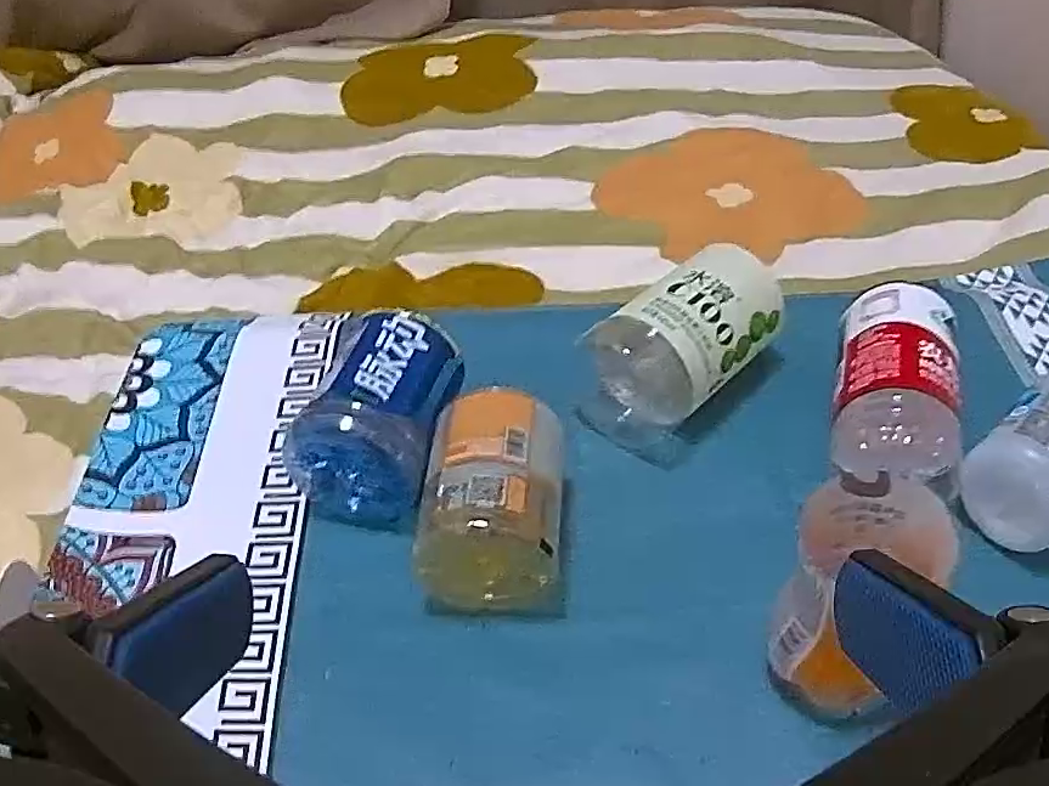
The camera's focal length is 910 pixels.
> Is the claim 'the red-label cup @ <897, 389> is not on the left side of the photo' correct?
yes
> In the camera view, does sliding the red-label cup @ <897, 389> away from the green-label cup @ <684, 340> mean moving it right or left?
right
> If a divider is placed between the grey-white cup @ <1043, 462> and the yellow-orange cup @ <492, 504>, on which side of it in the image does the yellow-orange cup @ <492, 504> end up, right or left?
left
